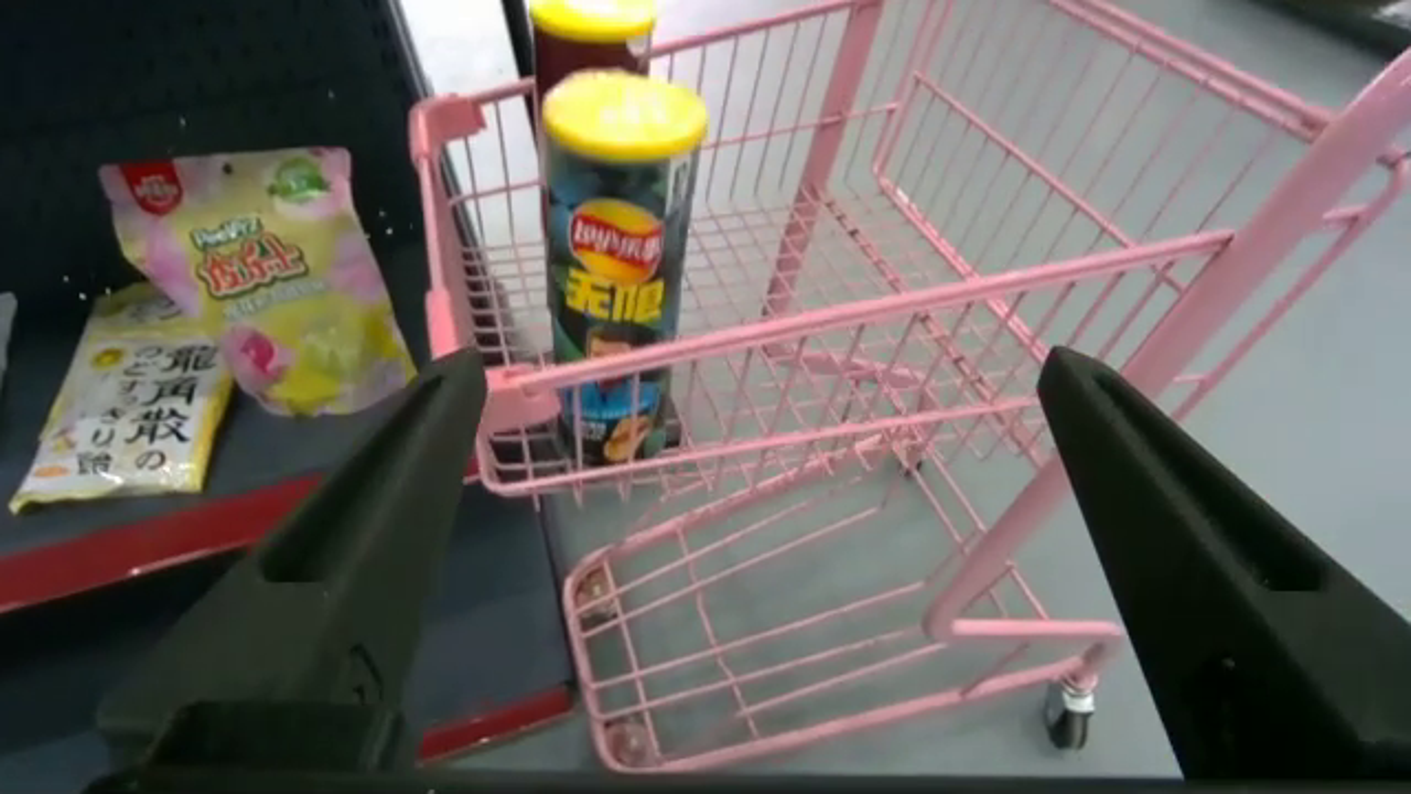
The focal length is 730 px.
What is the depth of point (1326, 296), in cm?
149.2
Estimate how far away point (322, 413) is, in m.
0.60
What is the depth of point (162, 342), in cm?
62.7
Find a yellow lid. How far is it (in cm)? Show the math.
Pixel: (625, 117)
Opposite edges: (543, 116), (706, 116)
Size in pixels = 706 − 543 = 163 px
Actual size ≈ 6.4 cm
Distance from the camera = focal length × actual size ÷ size in pixels = 730 × 6.4 ÷ 163 = 28.7 cm
